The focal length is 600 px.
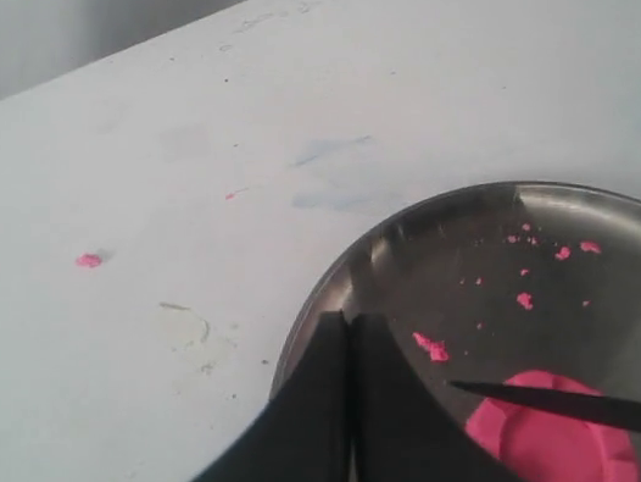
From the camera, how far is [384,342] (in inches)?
4.00

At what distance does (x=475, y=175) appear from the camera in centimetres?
35.2

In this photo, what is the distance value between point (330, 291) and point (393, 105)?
0.151 metres

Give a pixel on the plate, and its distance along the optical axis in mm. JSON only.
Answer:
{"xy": [635, 225], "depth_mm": 313}

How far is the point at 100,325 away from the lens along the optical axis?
1.019 feet

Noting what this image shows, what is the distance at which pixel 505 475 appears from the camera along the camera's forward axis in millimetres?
68

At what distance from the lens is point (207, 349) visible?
300 mm

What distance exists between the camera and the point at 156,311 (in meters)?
0.314

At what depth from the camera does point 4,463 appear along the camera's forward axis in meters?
0.276

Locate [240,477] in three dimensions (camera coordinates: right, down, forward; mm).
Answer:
(-9, 25, 68)

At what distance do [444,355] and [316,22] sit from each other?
276 mm

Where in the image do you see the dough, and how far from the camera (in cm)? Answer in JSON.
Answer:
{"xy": [562, 456], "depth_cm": 23.2}

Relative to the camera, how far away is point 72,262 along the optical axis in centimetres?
33.2

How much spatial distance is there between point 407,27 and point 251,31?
0.382 ft

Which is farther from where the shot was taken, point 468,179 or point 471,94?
point 471,94

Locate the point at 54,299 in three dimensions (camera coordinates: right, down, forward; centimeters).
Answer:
(-13.7, 3.0, 32.0)

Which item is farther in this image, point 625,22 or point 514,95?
point 625,22

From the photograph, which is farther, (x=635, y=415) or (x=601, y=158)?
(x=601, y=158)

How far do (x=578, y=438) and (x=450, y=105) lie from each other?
224 mm
